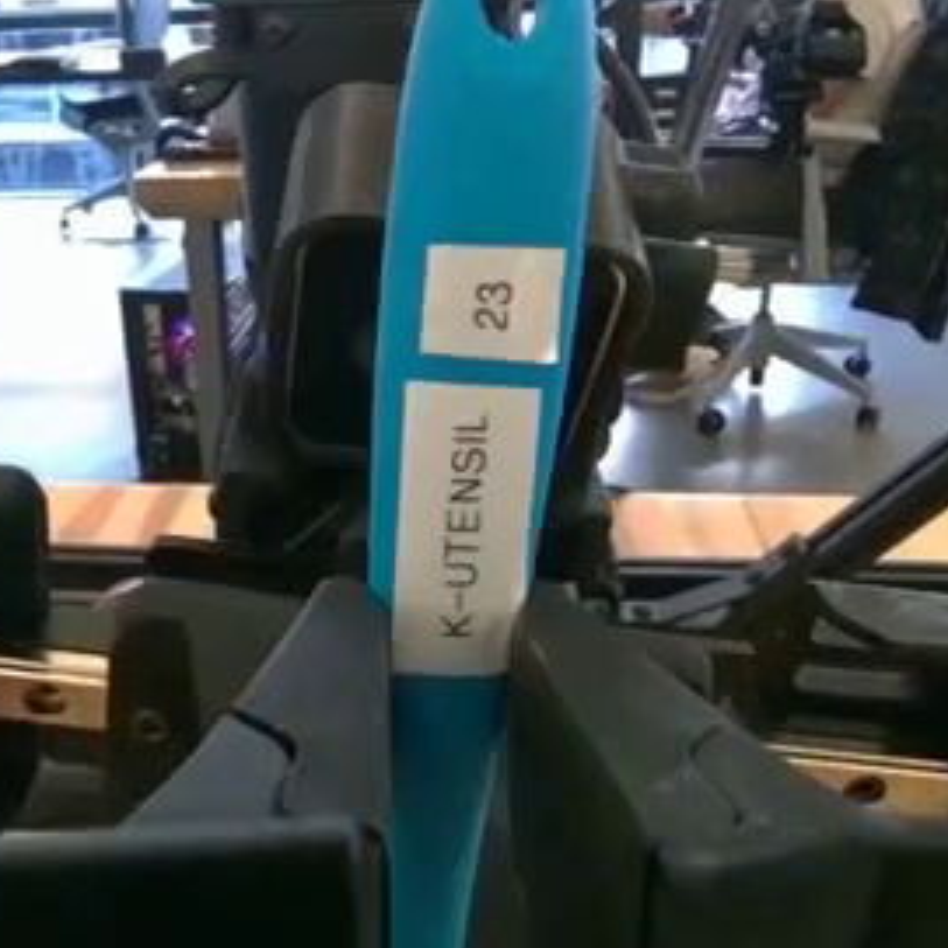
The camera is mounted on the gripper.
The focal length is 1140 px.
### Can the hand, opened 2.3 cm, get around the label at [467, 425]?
Yes

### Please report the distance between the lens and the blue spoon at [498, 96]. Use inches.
3.5 in

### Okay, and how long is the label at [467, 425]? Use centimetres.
2.6 cm

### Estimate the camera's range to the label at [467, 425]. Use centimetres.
9.4 cm

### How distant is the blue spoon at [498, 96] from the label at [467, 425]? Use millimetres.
26 mm

